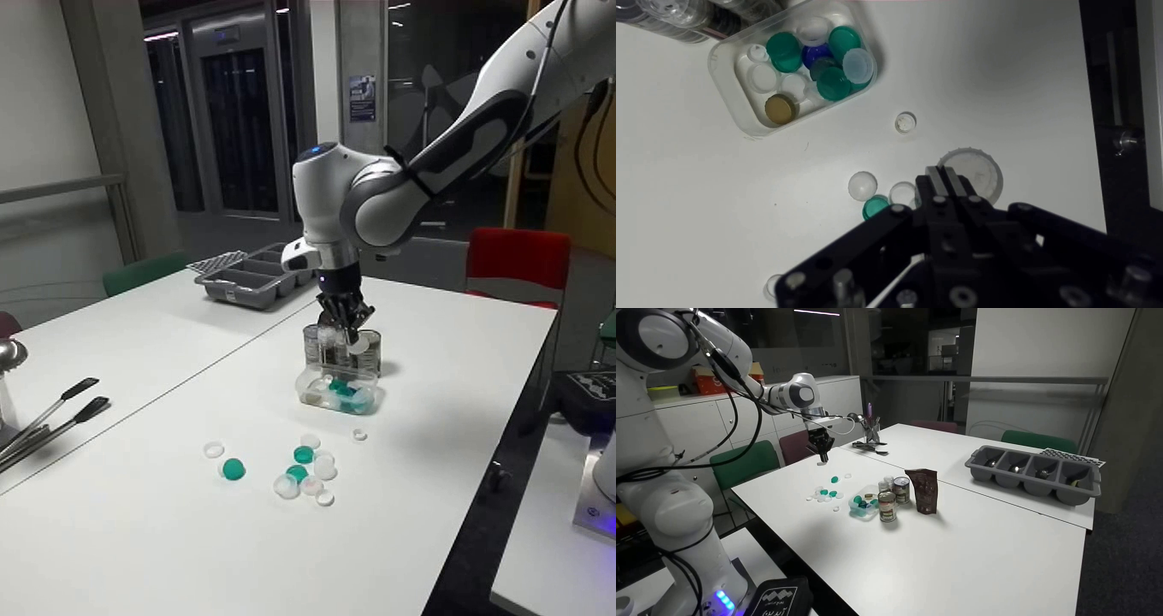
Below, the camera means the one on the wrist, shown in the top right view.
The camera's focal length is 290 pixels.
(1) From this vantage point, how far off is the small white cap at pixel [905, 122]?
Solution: About 0.397 m.
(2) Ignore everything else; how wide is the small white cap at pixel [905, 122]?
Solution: About 0.029 m.
